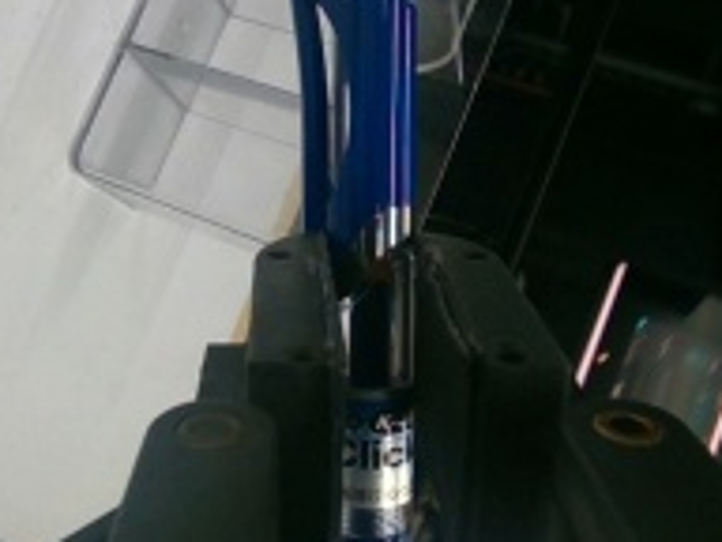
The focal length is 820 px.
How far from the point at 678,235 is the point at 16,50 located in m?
1.60

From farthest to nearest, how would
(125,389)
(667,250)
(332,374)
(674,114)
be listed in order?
(674,114) > (667,250) > (125,389) > (332,374)

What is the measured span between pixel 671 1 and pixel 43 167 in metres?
1.32

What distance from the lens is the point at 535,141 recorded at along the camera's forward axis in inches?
52.75

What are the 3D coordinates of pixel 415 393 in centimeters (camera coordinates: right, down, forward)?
(0.6, 1.3, 9.0)

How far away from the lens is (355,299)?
8.9 cm

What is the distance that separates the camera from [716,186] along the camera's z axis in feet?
5.48

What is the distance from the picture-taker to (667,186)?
1680mm

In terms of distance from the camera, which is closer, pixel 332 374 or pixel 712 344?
pixel 332 374

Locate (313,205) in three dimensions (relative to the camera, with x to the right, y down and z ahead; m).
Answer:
(-0.005, -0.007, 0.092)

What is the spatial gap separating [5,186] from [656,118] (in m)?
1.72

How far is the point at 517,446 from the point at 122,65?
21.4 cm

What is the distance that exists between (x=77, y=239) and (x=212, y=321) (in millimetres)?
152

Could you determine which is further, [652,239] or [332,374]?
[652,239]

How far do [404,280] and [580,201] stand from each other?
1.66 m

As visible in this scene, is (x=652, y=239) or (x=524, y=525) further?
(x=652, y=239)

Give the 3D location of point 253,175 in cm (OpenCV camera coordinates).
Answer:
(-3.2, -2.8, 23.6)

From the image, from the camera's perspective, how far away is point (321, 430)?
0.231 ft

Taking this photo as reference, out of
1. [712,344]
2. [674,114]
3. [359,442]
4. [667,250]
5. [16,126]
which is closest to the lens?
[359,442]

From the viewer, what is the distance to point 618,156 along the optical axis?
5.627 ft

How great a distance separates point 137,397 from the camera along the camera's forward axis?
35.6 centimetres

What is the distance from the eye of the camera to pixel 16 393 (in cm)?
26.5

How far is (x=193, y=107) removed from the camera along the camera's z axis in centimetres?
24.3
